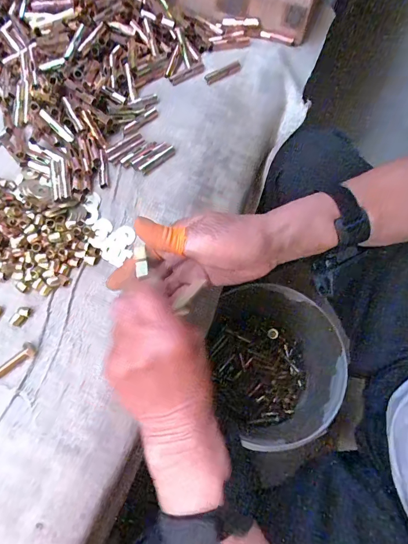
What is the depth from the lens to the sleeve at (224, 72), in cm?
42.5
